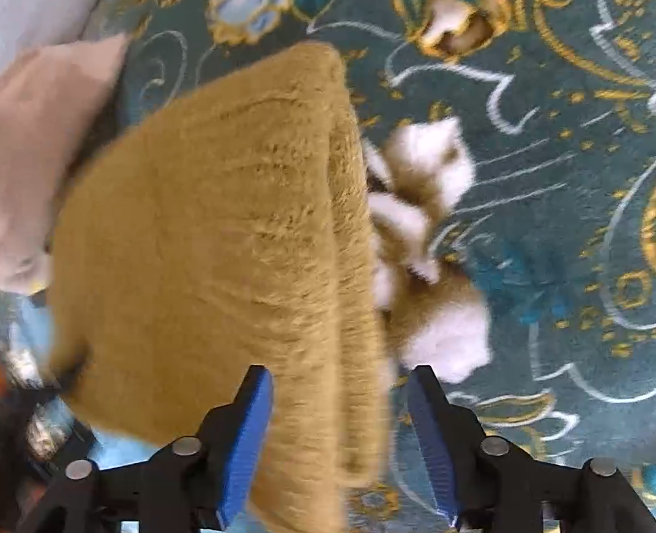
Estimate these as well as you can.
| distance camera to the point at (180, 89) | 24.5 cm. |
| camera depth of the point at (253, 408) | 9.2 cm. |
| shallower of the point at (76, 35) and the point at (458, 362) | The point at (458, 362). |
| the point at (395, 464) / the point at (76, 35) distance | 56.8 cm. |
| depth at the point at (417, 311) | 17.4 cm. |
